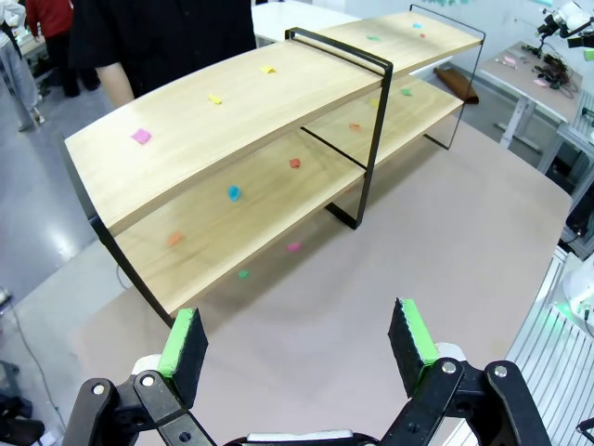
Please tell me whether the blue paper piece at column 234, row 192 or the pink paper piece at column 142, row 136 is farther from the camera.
The blue paper piece

